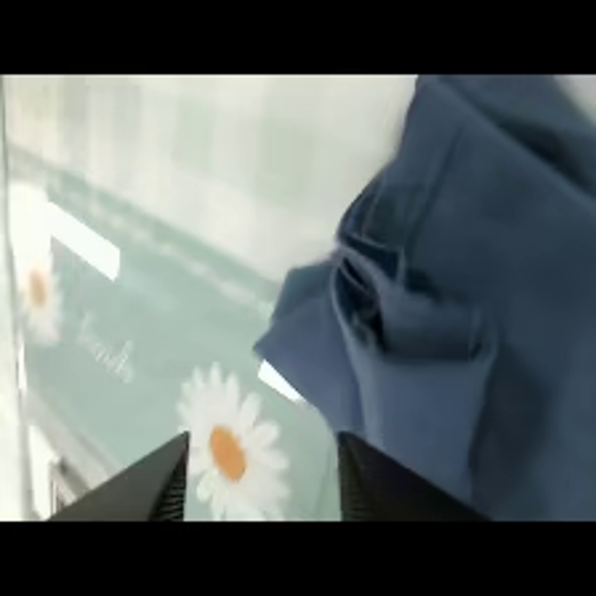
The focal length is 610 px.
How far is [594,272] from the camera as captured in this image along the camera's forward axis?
20.6 centimetres

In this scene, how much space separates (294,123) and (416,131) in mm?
75

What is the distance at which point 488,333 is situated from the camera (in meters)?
0.241

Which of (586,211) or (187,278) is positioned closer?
(586,211)

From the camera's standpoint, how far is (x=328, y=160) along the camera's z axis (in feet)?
0.945

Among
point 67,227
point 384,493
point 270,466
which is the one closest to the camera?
point 384,493

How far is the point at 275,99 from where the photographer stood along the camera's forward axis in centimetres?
31.0

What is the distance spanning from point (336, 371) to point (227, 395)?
0.118 meters

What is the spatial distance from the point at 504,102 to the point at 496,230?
45 millimetres

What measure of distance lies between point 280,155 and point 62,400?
1.492 ft

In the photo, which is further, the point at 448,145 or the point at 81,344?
the point at 81,344

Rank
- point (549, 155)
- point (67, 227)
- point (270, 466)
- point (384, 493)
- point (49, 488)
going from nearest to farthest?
point (384, 493) < point (549, 155) < point (270, 466) < point (67, 227) < point (49, 488)

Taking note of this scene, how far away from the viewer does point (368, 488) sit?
0.161 metres

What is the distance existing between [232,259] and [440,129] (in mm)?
158

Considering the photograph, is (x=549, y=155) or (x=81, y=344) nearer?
(x=549, y=155)

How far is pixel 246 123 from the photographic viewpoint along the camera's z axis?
33.2cm

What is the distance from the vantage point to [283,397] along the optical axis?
0.356 metres

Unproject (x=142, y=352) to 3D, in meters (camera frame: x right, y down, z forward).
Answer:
(-0.094, 0.017, 0.490)

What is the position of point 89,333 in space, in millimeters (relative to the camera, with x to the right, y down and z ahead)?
(-160, 3, 574)

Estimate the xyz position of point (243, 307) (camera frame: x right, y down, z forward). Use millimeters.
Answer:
(-9, -14, 367)

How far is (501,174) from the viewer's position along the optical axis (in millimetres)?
224

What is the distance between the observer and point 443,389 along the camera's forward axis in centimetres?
24.8

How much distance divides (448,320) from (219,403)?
198 millimetres
